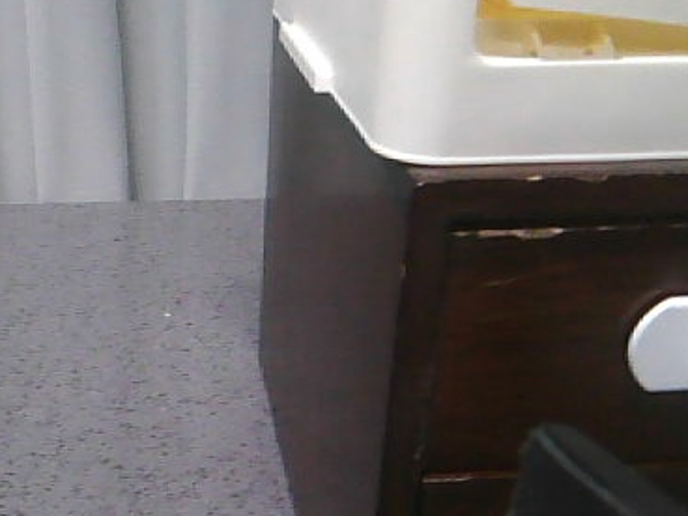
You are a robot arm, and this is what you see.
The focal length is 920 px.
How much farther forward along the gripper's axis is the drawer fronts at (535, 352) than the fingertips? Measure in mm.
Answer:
134 millimetres
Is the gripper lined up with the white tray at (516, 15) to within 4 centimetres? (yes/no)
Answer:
no
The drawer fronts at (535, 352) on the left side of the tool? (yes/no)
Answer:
no
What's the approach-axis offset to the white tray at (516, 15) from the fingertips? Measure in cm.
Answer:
14.7 centimetres
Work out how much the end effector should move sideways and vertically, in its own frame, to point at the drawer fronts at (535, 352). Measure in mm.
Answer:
right: 92 millimetres, then down: 55 millimetres
